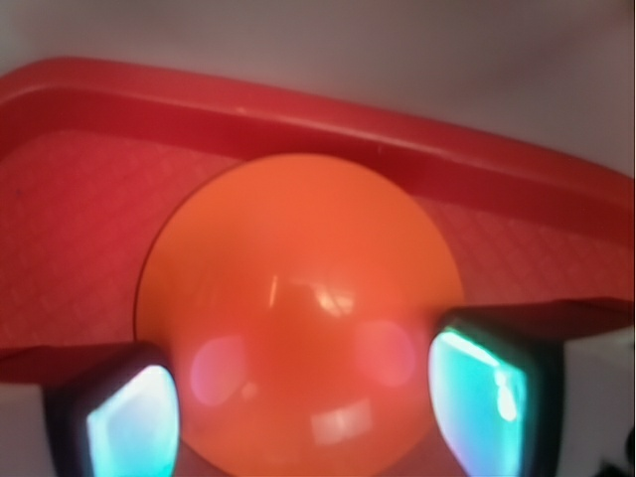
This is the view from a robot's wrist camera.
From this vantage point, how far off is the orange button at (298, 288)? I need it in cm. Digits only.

6.9

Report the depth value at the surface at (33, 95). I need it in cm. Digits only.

9.6

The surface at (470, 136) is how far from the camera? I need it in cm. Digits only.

9.9

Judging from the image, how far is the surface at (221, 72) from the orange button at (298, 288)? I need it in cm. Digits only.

7.9

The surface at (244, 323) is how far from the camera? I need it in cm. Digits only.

6.7

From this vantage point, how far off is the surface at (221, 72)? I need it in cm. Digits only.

10.5

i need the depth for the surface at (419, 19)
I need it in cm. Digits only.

8.1

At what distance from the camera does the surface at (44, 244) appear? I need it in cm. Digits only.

9.9

